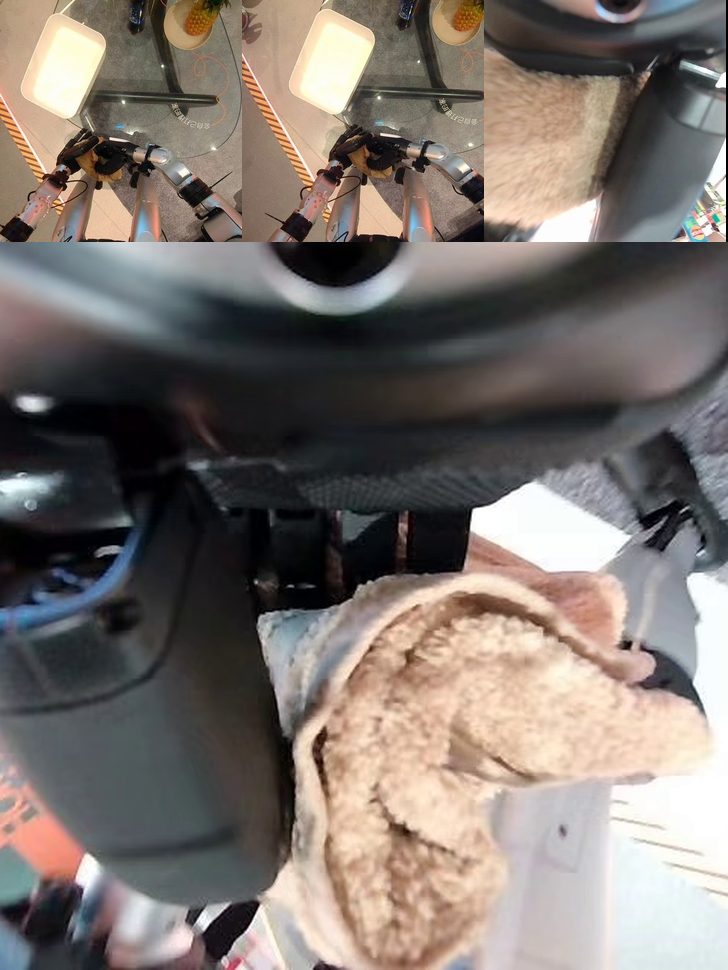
I want to know how far the point at x=258, y=573 is from the camera.
1: 61 millimeters
2: 120 millimeters
-> 2
What's the spatial distance between the point at x=258, y=573 and the point at x=54, y=924?
1: 392 millimeters
2: 102 millimeters
3: 766 millimeters
4: 200 millimeters
-> 4
Between the point at x=480, y=350 and the point at x=572, y=893, which is nearer the lens?
1: the point at x=480, y=350
2: the point at x=572, y=893
-> 1
Need to know if the point at x=369, y=482 is further from the camera than the point at x=54, y=924.
1: No
2: Yes
-> 1
Where along the depth axis is the point at x=270, y=743, counting from the camera?
1: 81 millimeters
2: 114 millimeters
-> 1
the point at x=603, y=756 further than 50 millimeters from cam
1: Yes
2: No
-> 1
How far apart, point to point, are the point at x=603, y=756 and the point at x=572, y=893?
1: 100 millimeters
2: 47 millimeters
3: 455 millimeters
4: 214 millimeters
-> 4
Next, the distance between the point at x=369, y=482 and the point at x=270, y=743.
1: 27 millimeters
2: 48 millimeters
-> 2
